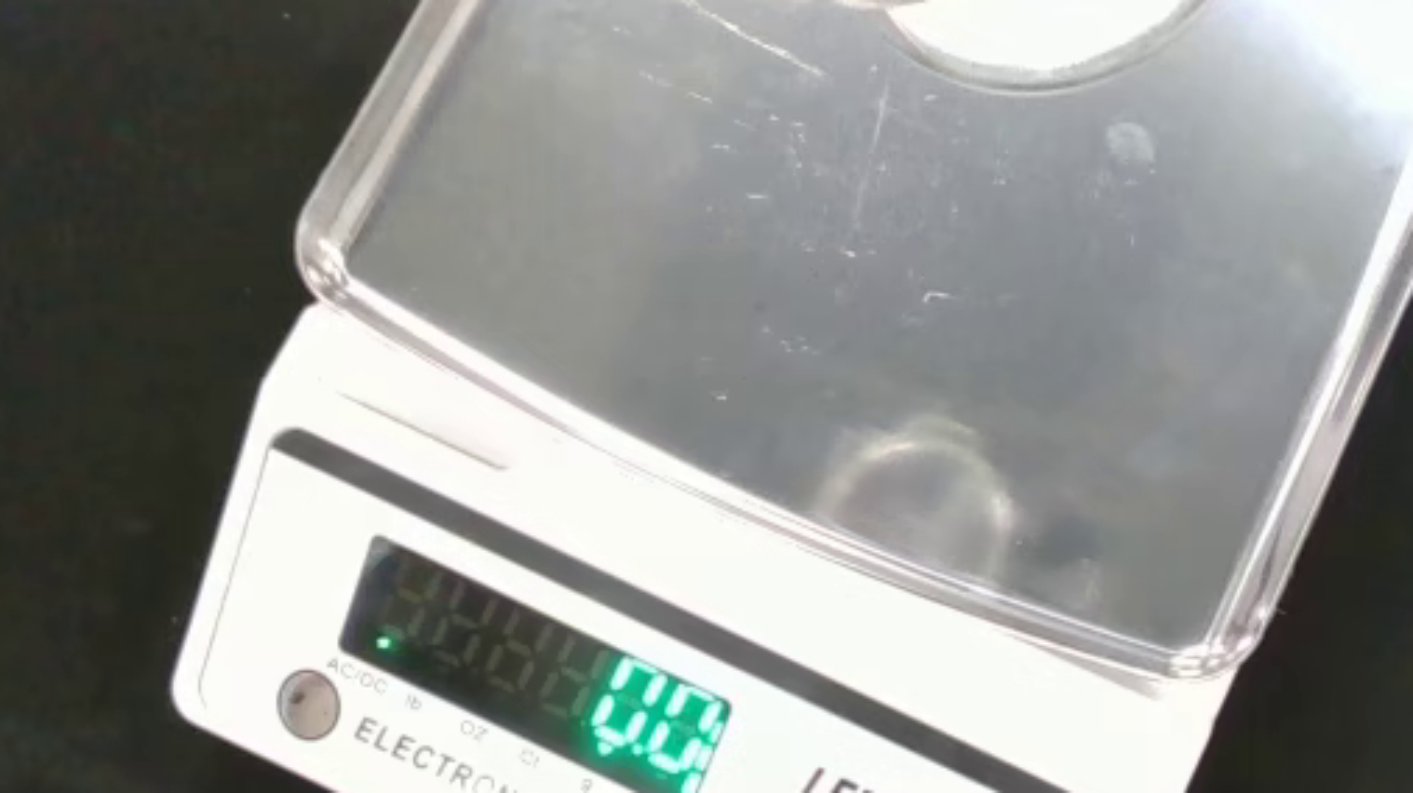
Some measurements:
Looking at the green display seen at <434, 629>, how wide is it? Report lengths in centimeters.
2.5 cm

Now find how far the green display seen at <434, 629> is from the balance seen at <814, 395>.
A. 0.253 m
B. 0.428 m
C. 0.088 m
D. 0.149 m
C

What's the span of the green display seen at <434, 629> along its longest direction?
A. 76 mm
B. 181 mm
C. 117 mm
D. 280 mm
A

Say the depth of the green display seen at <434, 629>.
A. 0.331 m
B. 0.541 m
A

